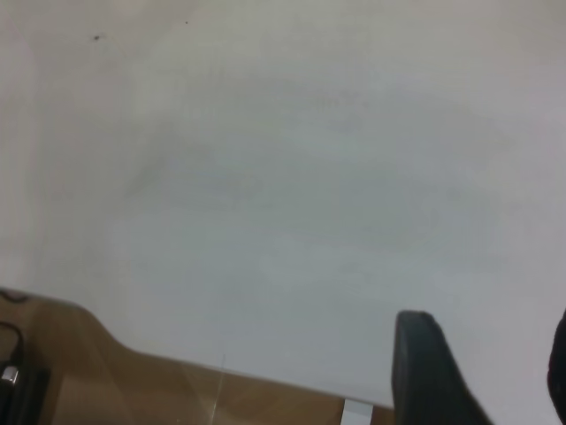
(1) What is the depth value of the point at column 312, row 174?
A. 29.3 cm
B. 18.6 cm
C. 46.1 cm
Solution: C
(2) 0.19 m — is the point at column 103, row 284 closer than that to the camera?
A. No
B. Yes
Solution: A
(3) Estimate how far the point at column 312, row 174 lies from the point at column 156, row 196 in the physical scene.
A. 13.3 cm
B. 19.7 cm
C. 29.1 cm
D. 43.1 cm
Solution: A
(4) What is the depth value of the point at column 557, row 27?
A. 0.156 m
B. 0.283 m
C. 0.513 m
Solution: C
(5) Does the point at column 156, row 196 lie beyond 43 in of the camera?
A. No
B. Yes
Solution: A
